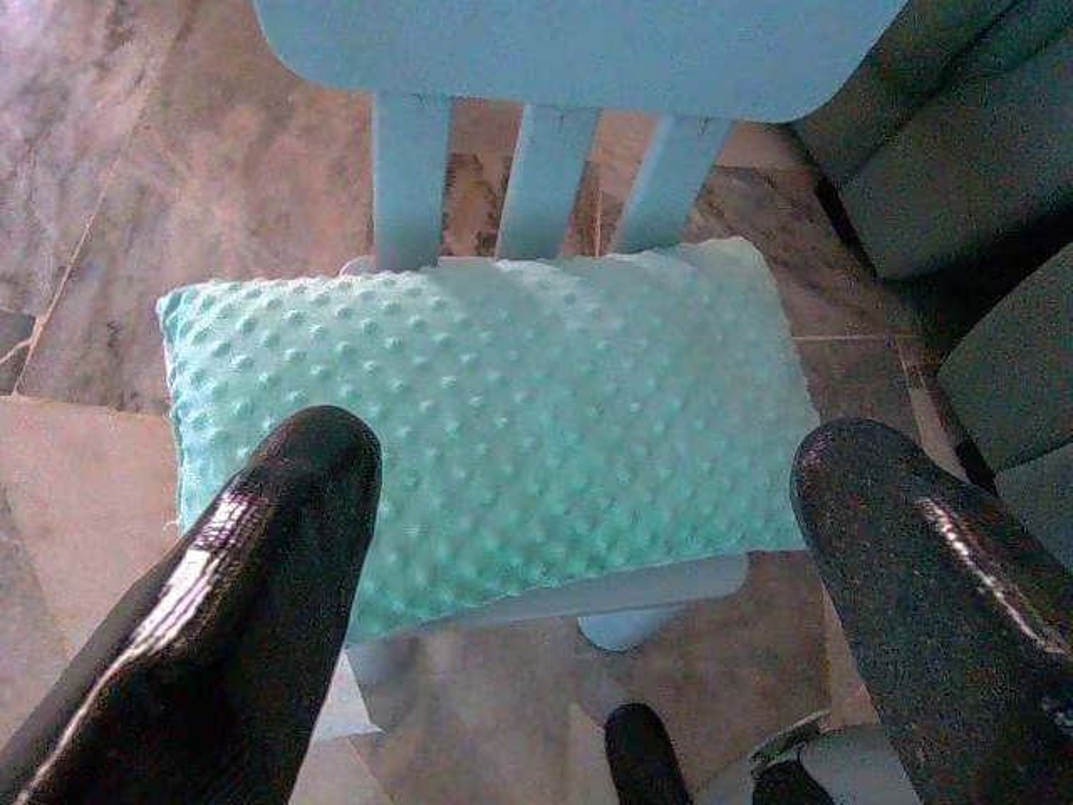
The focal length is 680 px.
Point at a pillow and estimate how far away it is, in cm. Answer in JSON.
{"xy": [485, 421], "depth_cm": 39.2}
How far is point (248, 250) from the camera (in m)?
0.840
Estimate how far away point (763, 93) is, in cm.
40.1
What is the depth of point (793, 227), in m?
1.030
